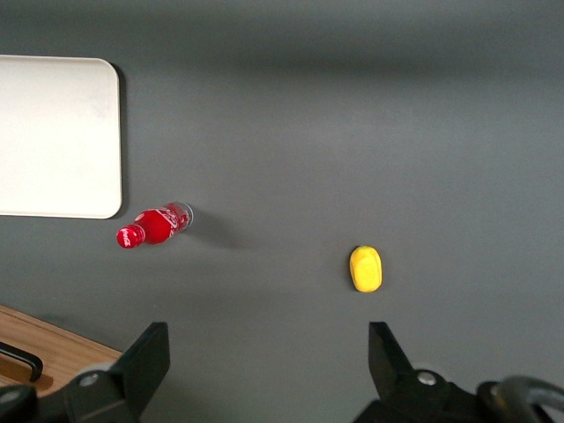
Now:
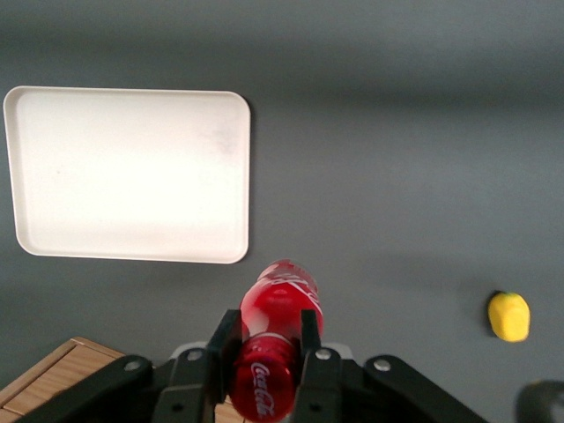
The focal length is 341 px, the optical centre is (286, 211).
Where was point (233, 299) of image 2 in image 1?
[112, 253]
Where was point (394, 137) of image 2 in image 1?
[252, 100]
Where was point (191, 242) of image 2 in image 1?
[71, 200]
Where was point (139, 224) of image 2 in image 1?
[22, 182]
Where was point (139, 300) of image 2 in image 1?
[25, 256]
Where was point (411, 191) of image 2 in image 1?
[271, 151]
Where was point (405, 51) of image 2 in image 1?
[258, 21]
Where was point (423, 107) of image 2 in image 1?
[277, 72]
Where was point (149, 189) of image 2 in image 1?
[30, 150]
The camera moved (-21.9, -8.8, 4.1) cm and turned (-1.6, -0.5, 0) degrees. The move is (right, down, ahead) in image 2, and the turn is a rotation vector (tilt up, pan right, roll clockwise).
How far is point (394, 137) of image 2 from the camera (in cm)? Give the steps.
Match in image 1: (252, 100)
Lens distortion: small
Without the rotation = (252, 100) rotated by (1.6, 0.5, 0) degrees = (255, 89)
Parallax in x = 255 - 394 = -139 px
Pixels from centre = 255 - 286 = -31 px
Depth = (focal length * move right - pixels from centre * move ahead) / parallax = (341 * (-21.9) - (-31) * 4.1) / (-139) = (-7467.9 - (-127.1)) / (-139) = -7340.8 / (-139) = 52.8 cm
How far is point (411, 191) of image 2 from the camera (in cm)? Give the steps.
Match in image 1: (271, 151)
Lens distortion: small
Without the rotation = (271, 151) rotated by (1.6, 0.5, 0) degrees = (274, 141)
Parallax in x = 274 - 411 = -137 px
Pixels from centre = 274 - 286 = -12 px
Depth = (focal length * move right - pixels from centre * move ahead) / parallax = (341 * (-21.9) - (-12) * 4.1) / (-137) = (-7467.9 - (-49.2)) / (-137) = -7418.7 / (-137) = 54.2 cm
